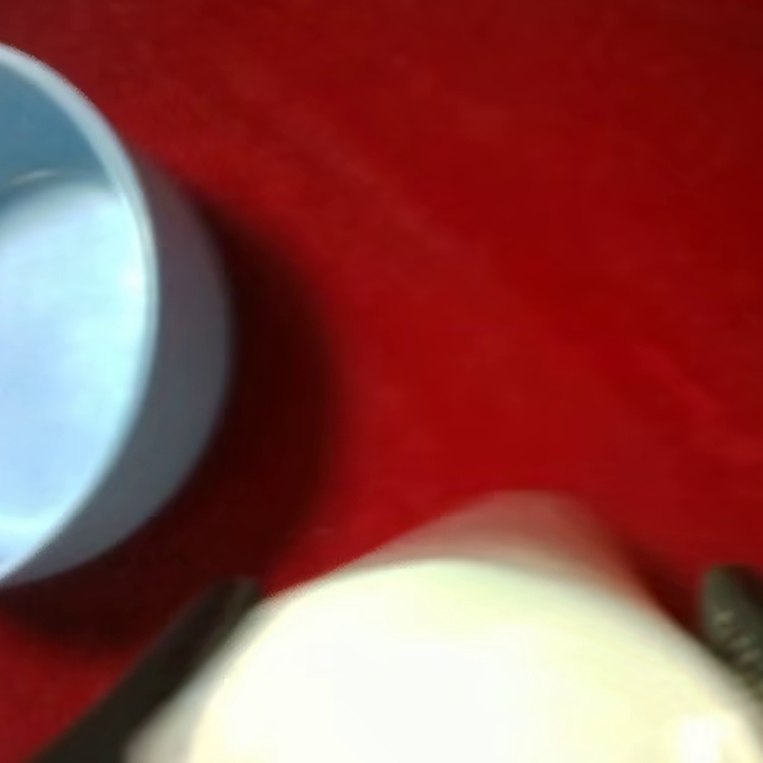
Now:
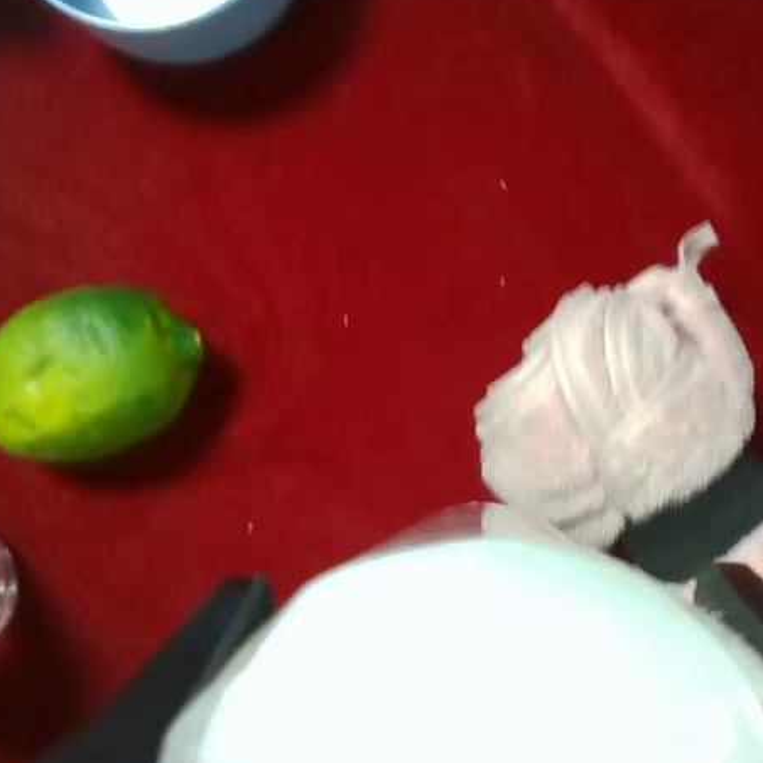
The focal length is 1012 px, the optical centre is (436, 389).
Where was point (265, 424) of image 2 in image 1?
out of view
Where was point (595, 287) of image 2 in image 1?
out of view
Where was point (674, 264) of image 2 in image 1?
out of view
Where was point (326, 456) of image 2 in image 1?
out of view
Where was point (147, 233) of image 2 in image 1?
out of view
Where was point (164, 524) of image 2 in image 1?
out of view
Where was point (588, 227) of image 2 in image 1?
out of view
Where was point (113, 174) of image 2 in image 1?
out of view
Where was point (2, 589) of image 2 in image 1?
out of view
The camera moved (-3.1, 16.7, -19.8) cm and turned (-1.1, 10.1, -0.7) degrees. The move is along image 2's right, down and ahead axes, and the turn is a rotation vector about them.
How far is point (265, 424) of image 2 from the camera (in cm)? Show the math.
In image 1: out of view, so can't triangulate
Estimated depth ≈ 41.4 cm
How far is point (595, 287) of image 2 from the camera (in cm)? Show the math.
In image 1: out of view, so can't triangulate
Estimated depth ≈ 41.0 cm
